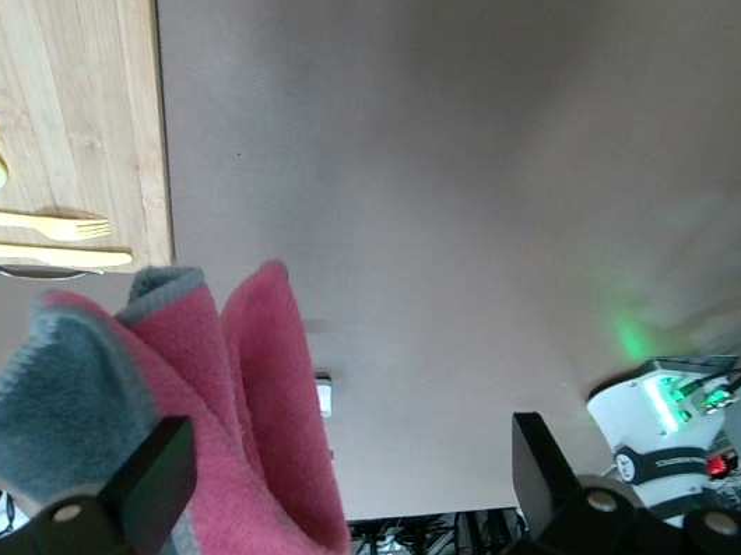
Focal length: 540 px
From the current fingertip position, the cloth seen at (x=292, y=508) is reached by moving 2 centimetres to the left, 4 centimetres down and 2 centimetres forward.
